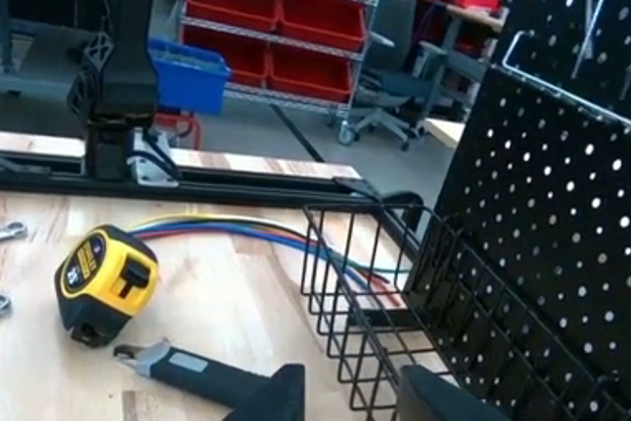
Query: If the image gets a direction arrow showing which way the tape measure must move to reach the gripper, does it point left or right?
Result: Right.
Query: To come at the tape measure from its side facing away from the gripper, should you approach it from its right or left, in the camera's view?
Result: Left.
